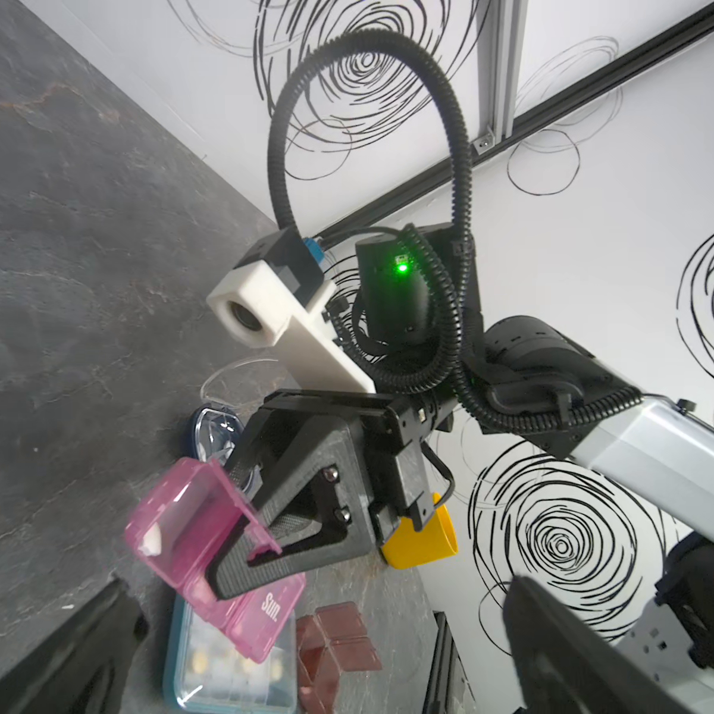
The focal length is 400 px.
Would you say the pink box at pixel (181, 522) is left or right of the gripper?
left

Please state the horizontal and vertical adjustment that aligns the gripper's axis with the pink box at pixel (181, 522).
Left by 5.3 cm; down by 3.3 cm

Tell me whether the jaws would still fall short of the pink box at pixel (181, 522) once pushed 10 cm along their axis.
No

